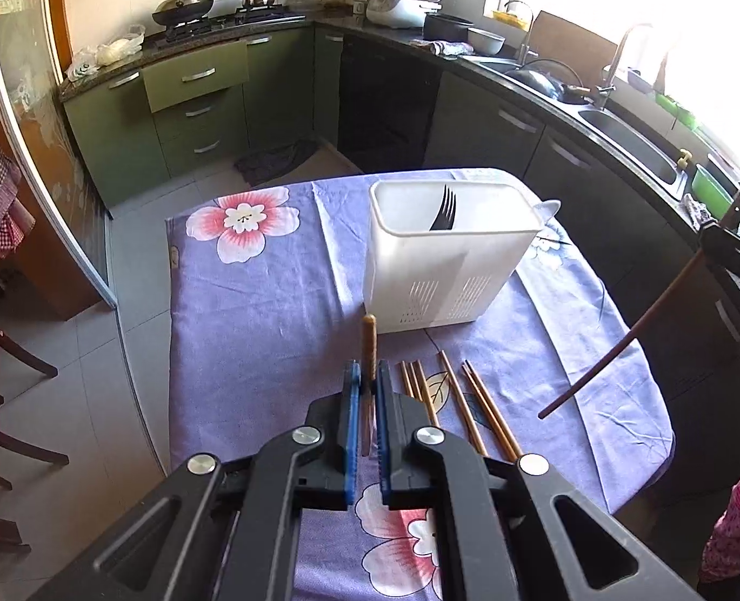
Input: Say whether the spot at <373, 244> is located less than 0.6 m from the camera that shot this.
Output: Yes
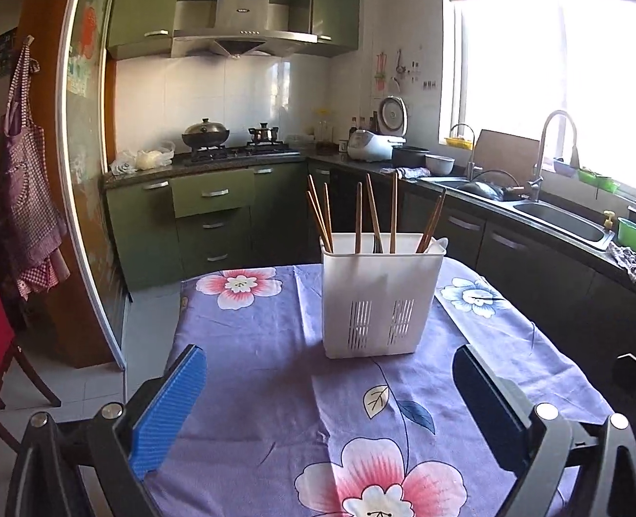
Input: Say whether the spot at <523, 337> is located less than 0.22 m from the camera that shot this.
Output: No
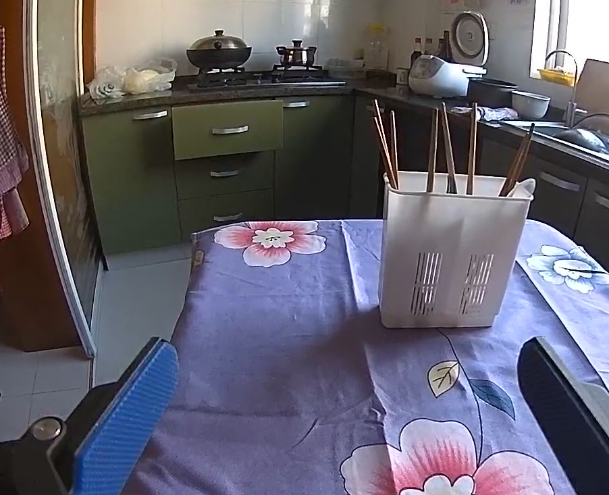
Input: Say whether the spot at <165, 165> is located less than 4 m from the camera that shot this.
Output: Yes
